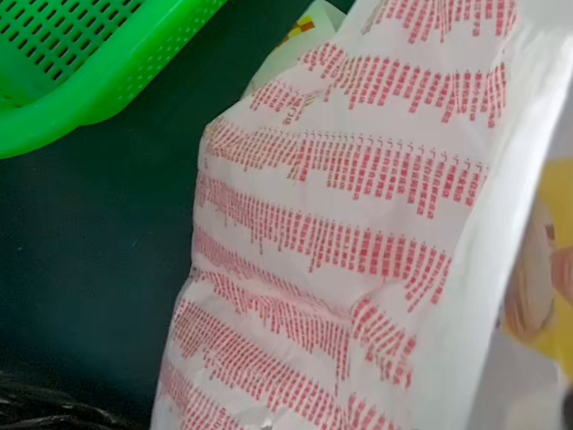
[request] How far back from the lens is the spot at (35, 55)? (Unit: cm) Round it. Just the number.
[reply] 34
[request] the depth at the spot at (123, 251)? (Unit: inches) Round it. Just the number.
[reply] 13
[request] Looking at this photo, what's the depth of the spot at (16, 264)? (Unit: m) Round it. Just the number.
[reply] 0.34
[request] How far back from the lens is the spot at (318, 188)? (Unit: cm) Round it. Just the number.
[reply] 13
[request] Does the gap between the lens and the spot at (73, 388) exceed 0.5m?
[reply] No.
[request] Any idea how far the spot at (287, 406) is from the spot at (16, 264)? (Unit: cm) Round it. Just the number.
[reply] 25
